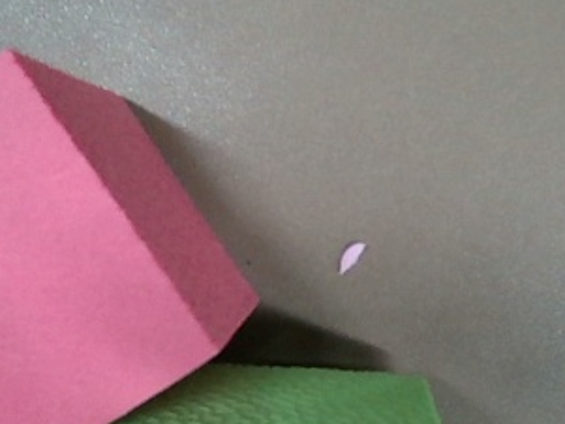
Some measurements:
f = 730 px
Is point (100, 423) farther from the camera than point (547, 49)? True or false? False.
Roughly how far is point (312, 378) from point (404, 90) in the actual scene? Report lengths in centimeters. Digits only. 7.2
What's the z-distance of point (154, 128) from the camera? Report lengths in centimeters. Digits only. 18.1
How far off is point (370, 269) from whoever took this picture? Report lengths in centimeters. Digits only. 17.9
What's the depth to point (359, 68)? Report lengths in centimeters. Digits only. 17.7
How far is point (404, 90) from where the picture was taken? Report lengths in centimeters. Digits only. 17.6
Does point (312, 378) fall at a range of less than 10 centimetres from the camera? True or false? False.
